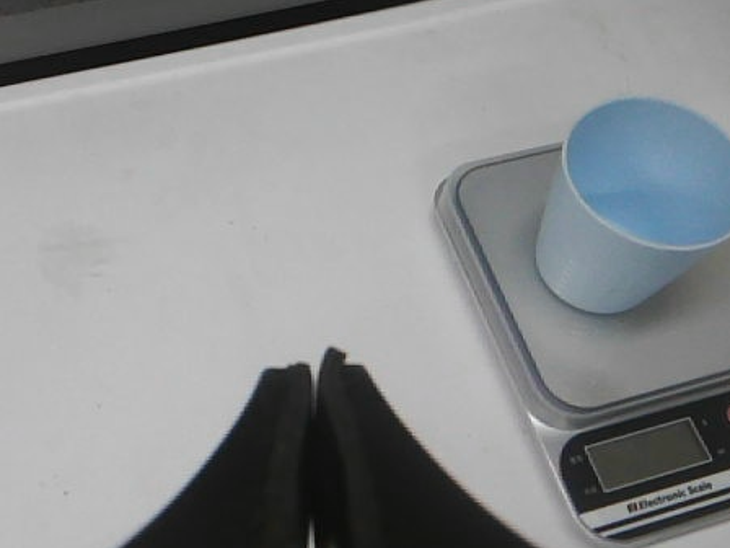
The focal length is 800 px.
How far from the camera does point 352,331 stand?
0.417 m

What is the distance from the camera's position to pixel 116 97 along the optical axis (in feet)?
1.572

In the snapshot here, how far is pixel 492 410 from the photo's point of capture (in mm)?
403

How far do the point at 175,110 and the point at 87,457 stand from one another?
0.214m

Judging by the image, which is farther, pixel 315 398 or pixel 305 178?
pixel 305 178

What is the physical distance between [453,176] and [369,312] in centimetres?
8.4

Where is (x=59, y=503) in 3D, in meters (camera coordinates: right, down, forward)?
(-0.139, 0.104, 0.362)

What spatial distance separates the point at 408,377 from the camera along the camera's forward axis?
407 mm

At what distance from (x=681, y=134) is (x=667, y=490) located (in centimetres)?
15.7

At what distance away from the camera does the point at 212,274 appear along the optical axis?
16.78 inches

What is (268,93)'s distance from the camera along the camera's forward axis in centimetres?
49.0

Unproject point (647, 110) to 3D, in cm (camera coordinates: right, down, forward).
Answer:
(12.0, -7.0, 34.9)

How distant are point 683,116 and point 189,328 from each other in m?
0.252

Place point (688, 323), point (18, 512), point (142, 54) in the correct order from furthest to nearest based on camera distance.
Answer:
1. point (142, 54)
2. point (688, 323)
3. point (18, 512)

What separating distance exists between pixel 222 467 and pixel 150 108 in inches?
16.63

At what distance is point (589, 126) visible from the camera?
345 mm

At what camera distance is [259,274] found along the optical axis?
42.9cm

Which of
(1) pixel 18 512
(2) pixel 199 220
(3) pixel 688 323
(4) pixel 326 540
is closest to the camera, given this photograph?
(4) pixel 326 540

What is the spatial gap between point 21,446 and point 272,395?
30.7cm

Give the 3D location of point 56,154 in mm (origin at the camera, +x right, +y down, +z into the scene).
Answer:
(-180, -70, 455)

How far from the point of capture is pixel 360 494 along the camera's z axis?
83 mm

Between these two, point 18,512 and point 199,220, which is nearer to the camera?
point 18,512

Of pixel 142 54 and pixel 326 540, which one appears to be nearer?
pixel 326 540
